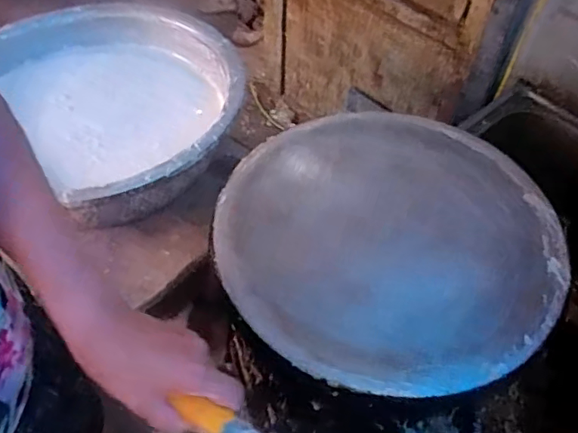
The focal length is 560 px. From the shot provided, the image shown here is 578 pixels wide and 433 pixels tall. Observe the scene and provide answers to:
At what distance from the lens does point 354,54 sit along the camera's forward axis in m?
1.540

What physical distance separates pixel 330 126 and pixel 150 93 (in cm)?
45.4

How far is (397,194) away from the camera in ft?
2.042

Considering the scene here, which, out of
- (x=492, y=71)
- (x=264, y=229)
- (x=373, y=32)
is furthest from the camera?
(x=373, y=32)

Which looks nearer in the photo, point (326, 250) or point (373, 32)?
point (326, 250)

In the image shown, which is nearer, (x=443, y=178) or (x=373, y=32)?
(x=443, y=178)

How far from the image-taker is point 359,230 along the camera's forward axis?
59.7cm

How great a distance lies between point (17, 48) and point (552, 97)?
1.035 meters

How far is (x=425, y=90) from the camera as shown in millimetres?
1468

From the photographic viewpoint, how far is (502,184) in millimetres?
636

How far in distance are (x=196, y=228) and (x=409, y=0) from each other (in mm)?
813

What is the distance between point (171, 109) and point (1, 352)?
624 millimetres

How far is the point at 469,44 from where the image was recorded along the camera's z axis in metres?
1.306

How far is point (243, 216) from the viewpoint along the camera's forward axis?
0.617m

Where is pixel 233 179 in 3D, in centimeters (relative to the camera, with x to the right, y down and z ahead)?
(-6.4, -4.4, 65.2)

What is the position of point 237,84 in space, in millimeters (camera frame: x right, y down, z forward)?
(-84, -217, 916)

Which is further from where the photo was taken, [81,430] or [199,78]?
[199,78]

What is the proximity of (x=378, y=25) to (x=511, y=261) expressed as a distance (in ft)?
3.354

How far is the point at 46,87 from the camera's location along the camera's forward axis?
99.9cm

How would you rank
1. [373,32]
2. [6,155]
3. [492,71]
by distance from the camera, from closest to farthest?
1. [6,155]
2. [492,71]
3. [373,32]

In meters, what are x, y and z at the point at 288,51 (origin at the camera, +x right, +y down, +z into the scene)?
(-0.002, -0.514, 1.737)

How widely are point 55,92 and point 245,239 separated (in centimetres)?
59.3

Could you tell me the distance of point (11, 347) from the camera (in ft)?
1.524
